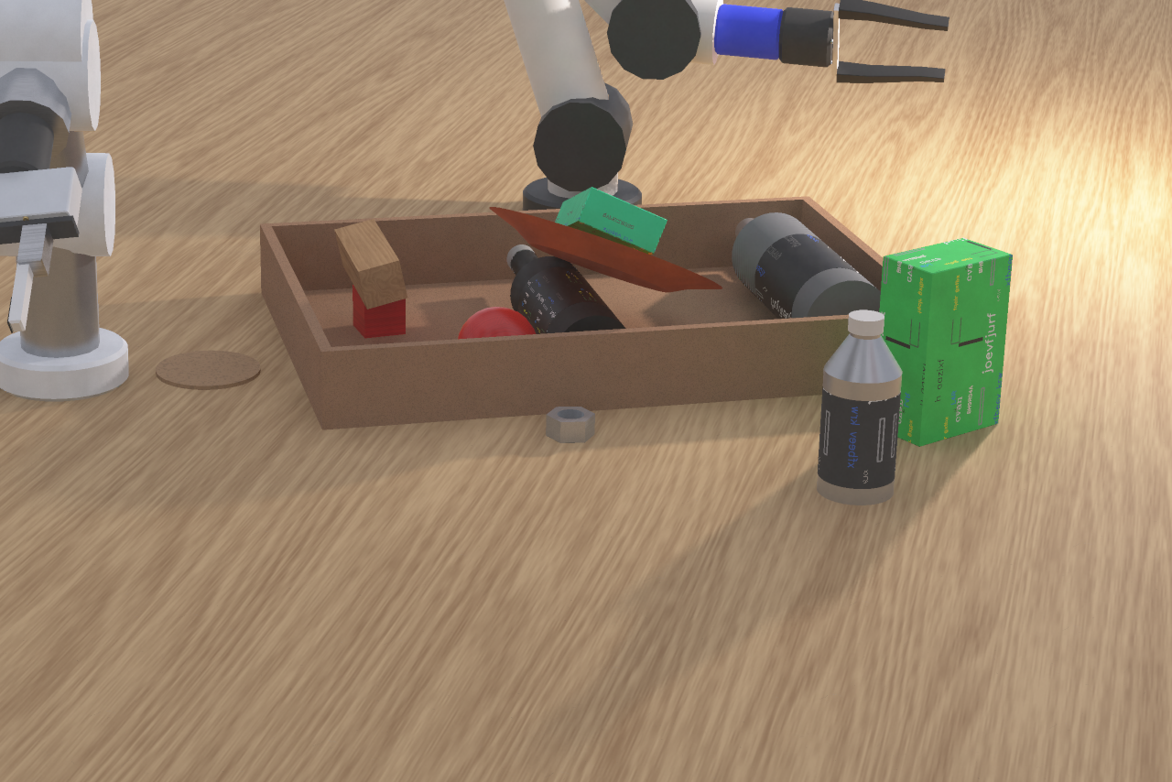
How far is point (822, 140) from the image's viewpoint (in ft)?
10.859

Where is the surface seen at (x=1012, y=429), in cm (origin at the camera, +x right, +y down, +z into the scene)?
(39.2, 3.6, 235.3)

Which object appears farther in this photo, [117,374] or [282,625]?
[117,374]

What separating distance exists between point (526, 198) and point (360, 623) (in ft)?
3.477

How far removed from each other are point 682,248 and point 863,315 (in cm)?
63.2

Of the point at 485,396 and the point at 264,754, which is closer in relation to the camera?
the point at 264,754

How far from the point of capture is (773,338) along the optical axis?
2394 millimetres

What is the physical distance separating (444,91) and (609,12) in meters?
0.684

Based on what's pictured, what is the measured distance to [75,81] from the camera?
84.79 inches

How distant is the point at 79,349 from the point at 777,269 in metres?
0.692

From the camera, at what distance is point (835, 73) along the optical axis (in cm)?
290.2

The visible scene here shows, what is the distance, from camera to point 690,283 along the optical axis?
96.55 inches

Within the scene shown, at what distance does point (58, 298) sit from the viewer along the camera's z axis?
92.52 inches

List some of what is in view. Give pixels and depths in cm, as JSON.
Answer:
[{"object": "bottle", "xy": [797, 270], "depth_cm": 252.6}, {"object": "box", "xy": [947, 335], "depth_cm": 228.5}]

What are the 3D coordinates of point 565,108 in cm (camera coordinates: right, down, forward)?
(-2.3, -31.5, 285.0)

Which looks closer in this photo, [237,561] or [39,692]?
[39,692]

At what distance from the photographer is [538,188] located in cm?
294.2

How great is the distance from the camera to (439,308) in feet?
8.629
